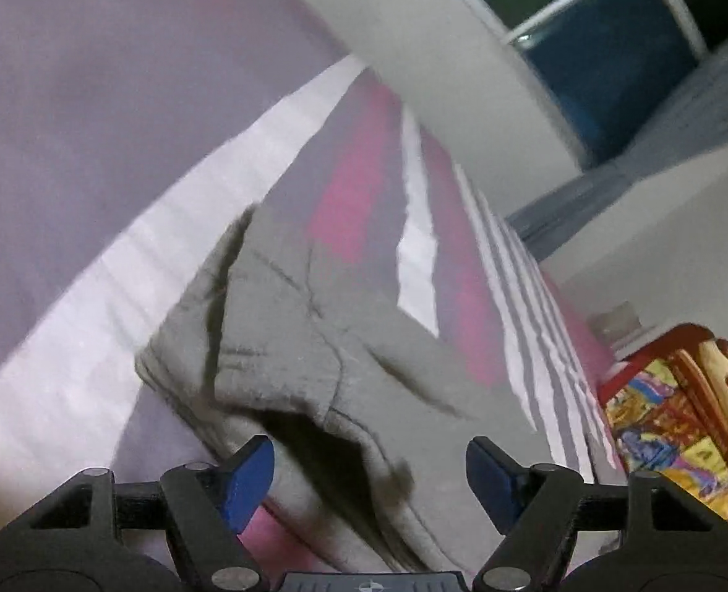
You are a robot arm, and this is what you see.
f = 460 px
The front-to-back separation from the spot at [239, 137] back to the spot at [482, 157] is 1.62 meters.
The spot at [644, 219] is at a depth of 2.07 meters.
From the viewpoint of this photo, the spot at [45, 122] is 0.19 meters away.
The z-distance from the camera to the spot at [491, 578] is 0.06 meters.
